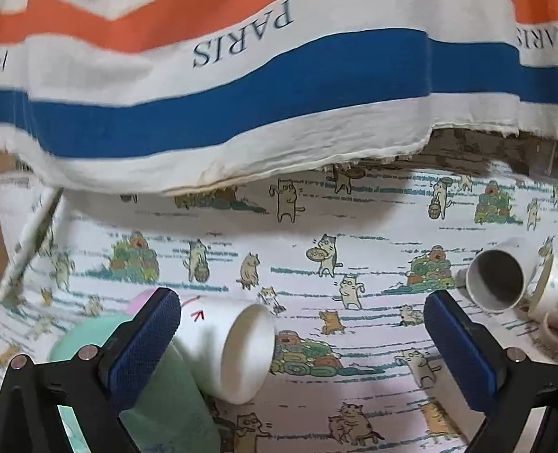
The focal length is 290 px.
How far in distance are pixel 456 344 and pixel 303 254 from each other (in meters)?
0.27

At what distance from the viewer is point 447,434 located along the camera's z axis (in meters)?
0.14

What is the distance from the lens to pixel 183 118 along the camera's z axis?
0.26 metres

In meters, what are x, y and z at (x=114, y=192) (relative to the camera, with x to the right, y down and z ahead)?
(-0.169, -0.032, 0.262)

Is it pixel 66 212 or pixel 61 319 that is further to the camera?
pixel 66 212

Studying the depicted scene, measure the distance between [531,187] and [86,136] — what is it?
23.76 inches

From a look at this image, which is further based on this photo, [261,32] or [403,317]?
[403,317]

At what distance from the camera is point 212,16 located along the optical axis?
0.26 metres

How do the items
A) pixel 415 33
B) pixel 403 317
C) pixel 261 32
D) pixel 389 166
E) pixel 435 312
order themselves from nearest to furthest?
1. pixel 435 312
2. pixel 415 33
3. pixel 261 32
4. pixel 403 317
5. pixel 389 166

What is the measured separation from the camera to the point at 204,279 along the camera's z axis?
34.6 centimetres

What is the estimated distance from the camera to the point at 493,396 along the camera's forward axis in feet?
0.17

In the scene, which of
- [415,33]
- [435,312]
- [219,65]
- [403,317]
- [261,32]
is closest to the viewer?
[435,312]

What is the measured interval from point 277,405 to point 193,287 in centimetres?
19.2

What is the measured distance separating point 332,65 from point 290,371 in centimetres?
25.3

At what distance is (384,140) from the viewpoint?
0.723 feet

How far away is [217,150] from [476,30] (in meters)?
0.33

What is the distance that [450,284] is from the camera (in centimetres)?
34.2

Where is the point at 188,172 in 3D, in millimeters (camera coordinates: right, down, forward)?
(-84, -48, 257)

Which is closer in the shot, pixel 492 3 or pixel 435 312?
pixel 435 312

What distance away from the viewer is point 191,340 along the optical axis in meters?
0.17

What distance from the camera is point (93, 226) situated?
1.113 ft

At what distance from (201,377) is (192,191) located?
6.41 inches

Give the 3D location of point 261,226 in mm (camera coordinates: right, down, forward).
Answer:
(-20, 0, 343)
